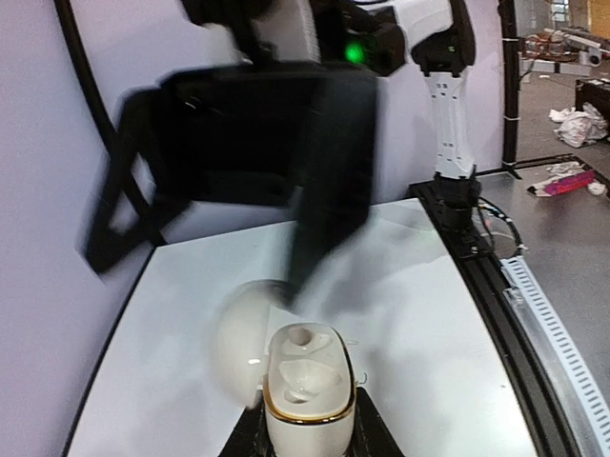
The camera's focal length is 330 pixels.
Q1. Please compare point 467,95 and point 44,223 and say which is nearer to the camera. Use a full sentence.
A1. In this photo, of point 467,95 and point 44,223, the one closer to the camera is point 44,223.

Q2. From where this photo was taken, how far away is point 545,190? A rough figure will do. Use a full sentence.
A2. Point 545,190 appears at a camera distance of 613 mm.

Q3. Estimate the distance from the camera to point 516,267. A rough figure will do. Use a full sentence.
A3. Point 516,267 is at a depth of 502 mm.

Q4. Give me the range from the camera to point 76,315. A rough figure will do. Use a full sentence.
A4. The picture puts point 76,315 at a depth of 546 mm.

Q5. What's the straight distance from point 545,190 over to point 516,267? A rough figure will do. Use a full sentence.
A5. Between point 545,190 and point 516,267, the distance is 268 mm.

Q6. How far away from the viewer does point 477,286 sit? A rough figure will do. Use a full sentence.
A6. Point 477,286 lies at roughly 499 mm from the camera.

